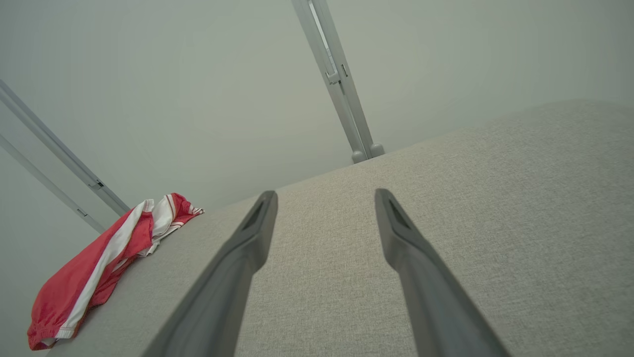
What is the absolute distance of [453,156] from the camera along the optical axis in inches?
14.39

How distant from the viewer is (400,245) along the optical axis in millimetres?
82

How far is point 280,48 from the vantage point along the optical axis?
0.618 metres

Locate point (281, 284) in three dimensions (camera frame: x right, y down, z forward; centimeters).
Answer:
(-4.2, 13.0, 29.2)

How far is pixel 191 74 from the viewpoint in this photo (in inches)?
26.11

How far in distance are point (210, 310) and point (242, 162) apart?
2.567 ft

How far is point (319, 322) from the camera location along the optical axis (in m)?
0.238

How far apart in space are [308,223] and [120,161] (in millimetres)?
831

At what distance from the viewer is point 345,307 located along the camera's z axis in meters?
0.241

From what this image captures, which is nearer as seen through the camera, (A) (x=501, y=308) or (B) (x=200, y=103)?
(A) (x=501, y=308)

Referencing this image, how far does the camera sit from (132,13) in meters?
0.587

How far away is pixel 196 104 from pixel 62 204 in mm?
578

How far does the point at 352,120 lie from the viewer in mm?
708

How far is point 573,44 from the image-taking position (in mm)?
557

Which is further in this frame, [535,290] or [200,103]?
[200,103]

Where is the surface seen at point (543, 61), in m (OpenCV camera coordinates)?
(0.563, -0.286, 0.584)

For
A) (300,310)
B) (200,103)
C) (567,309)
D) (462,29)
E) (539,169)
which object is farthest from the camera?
(200,103)

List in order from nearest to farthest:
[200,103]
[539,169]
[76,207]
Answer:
[539,169] < [200,103] < [76,207]

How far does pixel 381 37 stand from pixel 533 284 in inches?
22.99

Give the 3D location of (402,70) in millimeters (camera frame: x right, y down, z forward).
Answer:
(222, -274, 626)

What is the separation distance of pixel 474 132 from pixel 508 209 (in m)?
0.184

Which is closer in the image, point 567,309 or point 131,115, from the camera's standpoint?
point 567,309

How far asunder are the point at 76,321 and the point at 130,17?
2.237 feet
